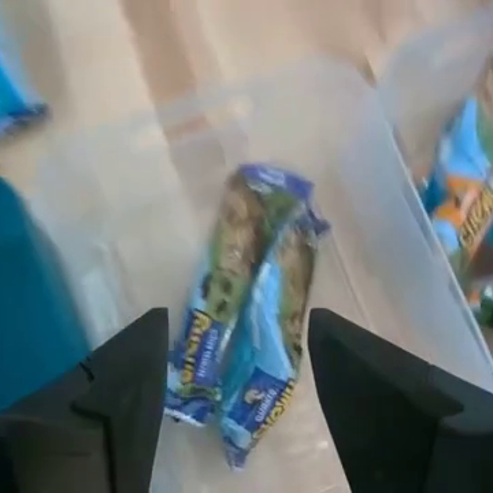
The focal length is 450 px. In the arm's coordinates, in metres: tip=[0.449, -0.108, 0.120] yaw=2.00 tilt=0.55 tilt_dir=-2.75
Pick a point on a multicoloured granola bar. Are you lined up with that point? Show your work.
Multicoloured granola bar: at (254, 296)
Going straight down, the gripper lands at: (212, 328)
Gap right in the picture ≈ 0.020 m
Gap up in the picture ≈ 0.015 m
Picture right, in the arm's axes = (cos(yaw), sin(yaw)) = (cos(2.00), sin(2.00)) = (-0.416, 0.909)
Picture up, in the arm's axes = (-sin(yaw), cos(yaw)) = (-0.909, -0.416)
Move = gap right · picture right + gap up · picture up = 0.020 · (-0.416, 0.909) + 0.015 · (-0.909, -0.416) = (-0.022, 0.012) m
New position = tip + move = (0.449, -0.108) + (-0.022, 0.012) = (0.427, -0.096) m
Length of the move = √((-0.022)² + 0.012²) = 0.025 m
Lined up (within 0.02 m)? 0.025 ≥ 0.02, so no
